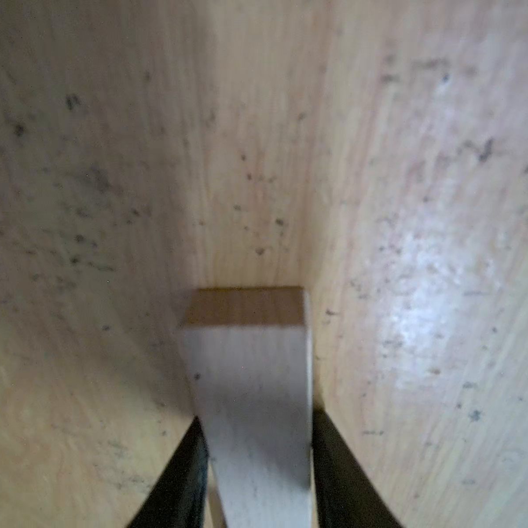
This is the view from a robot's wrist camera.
Is the fingertip distance to the end plank shorter than 5 cm? Yes.
